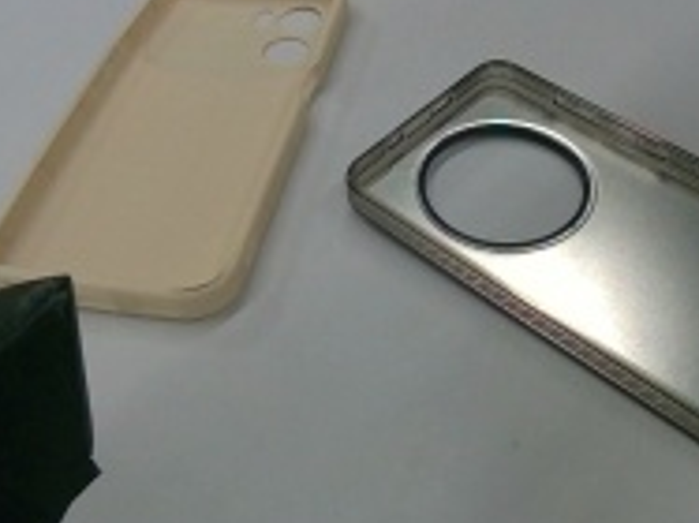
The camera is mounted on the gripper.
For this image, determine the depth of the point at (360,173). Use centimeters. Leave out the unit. 26.6
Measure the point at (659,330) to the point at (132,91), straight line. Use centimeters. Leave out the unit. 20.5
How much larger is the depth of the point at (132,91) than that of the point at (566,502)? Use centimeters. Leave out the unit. 11.7
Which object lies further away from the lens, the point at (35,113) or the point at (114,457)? point at (35,113)
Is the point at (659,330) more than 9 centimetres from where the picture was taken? Yes
